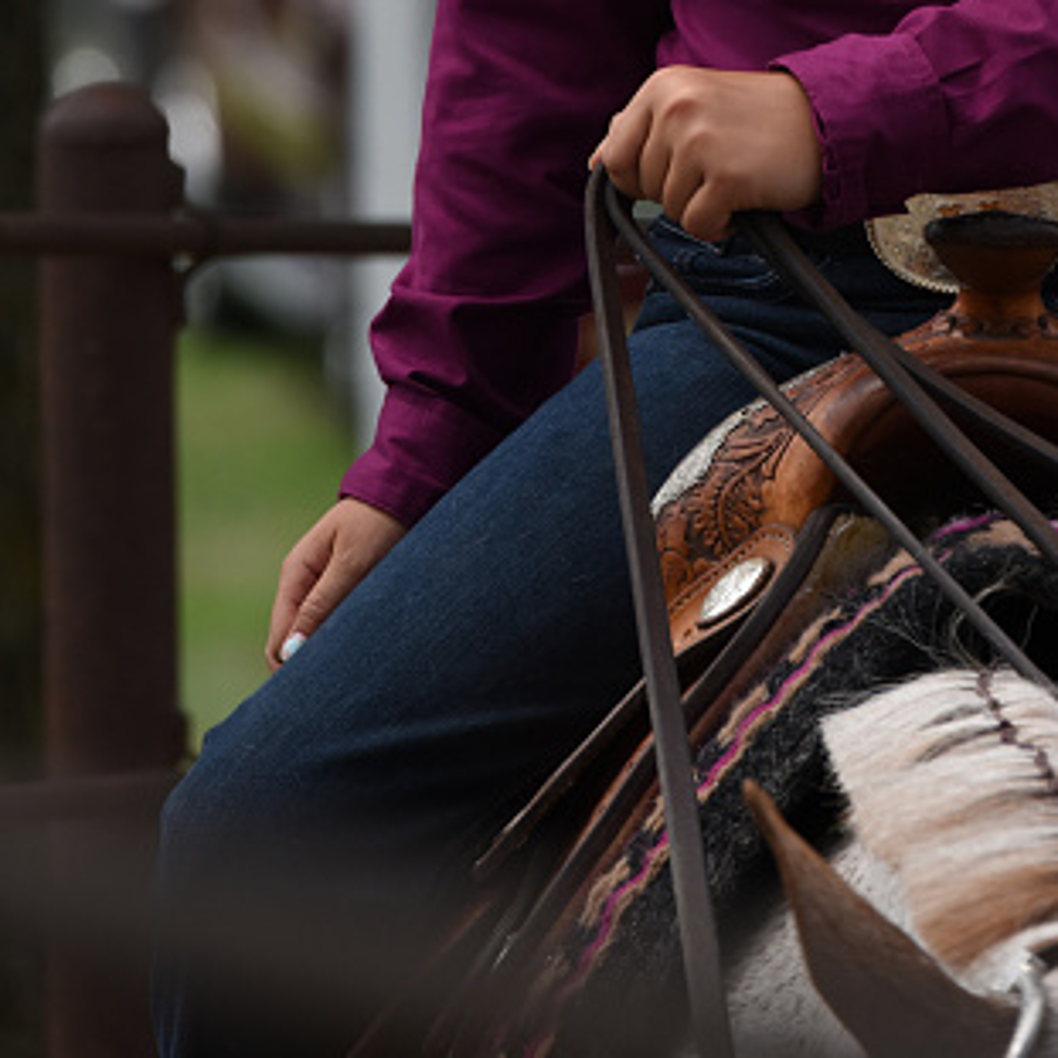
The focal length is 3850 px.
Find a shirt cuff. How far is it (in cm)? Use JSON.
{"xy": [872, 124], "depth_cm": 154.3}
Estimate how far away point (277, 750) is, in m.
1.722
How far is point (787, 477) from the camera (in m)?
1.583
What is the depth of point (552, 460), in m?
1.774
